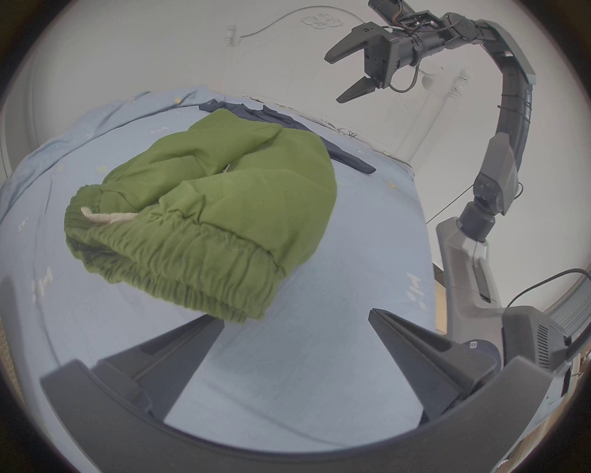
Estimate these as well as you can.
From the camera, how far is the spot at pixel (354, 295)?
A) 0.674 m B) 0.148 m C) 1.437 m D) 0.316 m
B
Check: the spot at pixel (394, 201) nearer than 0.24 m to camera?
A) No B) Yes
A
